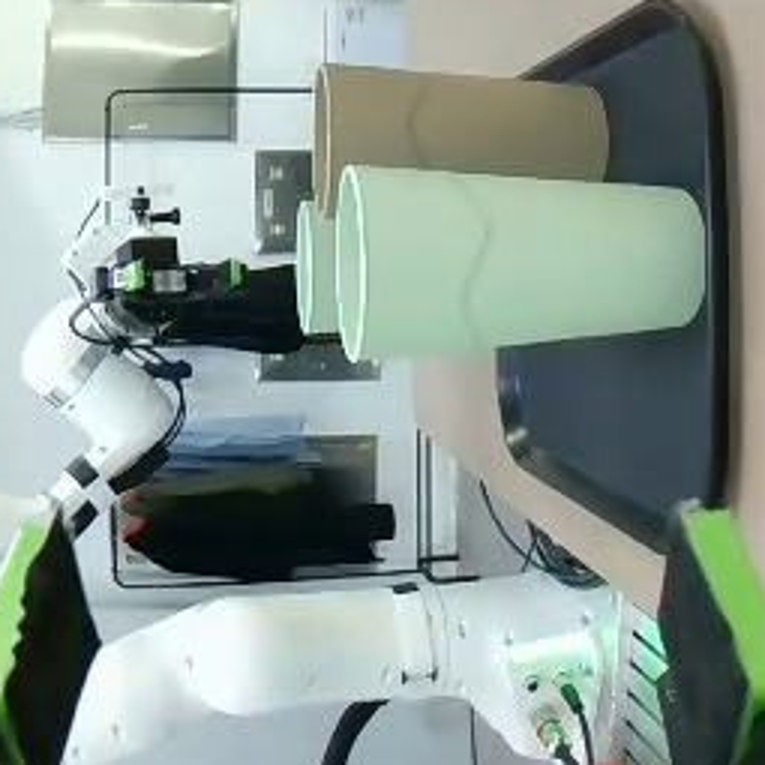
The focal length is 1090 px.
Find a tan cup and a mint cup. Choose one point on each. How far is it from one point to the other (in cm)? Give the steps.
Tan cup: at (376, 115), depth ≈ 56.1 cm
Mint cup: at (460, 265), depth ≈ 44.7 cm
Gap across the image ≈ 8.1 cm
Depth gap = 56.1 - 44.7 = 11.4 cm
Total distance = sqrt(gap across the image^2 + depth gap^2) = sqrt(8.1^2 + 11.4^2) = 14.0 cm
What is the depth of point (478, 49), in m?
0.88
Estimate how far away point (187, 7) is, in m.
4.51
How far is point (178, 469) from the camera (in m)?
4.12
